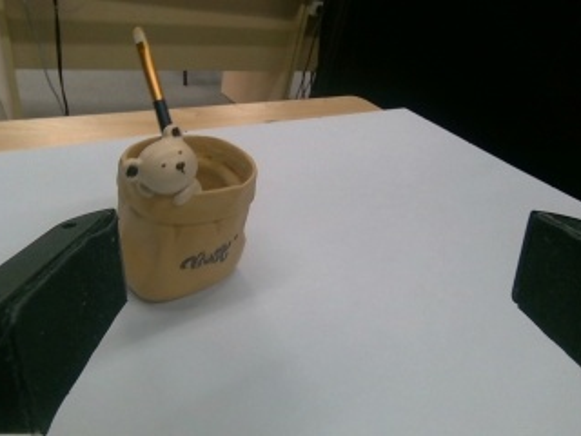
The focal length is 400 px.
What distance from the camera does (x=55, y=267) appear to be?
0.066 meters

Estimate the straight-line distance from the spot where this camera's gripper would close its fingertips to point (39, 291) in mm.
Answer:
69

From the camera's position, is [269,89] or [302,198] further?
[269,89]

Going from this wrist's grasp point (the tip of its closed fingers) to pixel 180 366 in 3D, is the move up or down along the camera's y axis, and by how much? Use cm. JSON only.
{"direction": "down", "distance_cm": 7.6}

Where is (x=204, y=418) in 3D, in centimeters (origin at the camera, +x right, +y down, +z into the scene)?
(-4.2, 9.7, 18.8)

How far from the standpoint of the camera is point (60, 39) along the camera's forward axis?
1247 mm

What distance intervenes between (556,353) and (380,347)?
5.33 inches

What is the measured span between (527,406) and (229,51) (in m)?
1.755

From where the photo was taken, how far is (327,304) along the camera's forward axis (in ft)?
0.876

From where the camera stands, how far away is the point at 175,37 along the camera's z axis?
5.041 feet

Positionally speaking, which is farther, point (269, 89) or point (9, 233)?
point (269, 89)

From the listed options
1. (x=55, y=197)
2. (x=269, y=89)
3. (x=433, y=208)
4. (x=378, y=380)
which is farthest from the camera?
(x=269, y=89)

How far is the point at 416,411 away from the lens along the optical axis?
21.8cm

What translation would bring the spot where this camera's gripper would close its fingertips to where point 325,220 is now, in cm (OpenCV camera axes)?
(2.5, 0.0, 23.5)

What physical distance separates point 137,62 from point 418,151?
1.347 metres

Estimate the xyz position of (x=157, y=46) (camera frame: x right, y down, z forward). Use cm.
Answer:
(-52.2, -67.0, 151.7)

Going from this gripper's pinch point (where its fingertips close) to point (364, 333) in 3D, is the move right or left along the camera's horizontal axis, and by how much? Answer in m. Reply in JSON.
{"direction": "right", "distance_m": 0.041}

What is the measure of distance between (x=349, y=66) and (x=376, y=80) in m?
0.180

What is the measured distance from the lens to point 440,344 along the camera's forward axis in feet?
0.860

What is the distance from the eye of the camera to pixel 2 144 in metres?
0.359

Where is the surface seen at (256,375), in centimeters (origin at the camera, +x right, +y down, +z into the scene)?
(-1.8, 8.5, 21.3)

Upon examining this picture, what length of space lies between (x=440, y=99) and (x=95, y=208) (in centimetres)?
109.6

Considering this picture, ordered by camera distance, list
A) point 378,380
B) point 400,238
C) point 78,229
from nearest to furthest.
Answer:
point 78,229 < point 378,380 < point 400,238

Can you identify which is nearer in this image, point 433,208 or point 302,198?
point 302,198

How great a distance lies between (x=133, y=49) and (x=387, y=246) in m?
1.477

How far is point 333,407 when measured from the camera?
0.684 feet

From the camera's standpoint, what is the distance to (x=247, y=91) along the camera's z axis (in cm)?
222.3
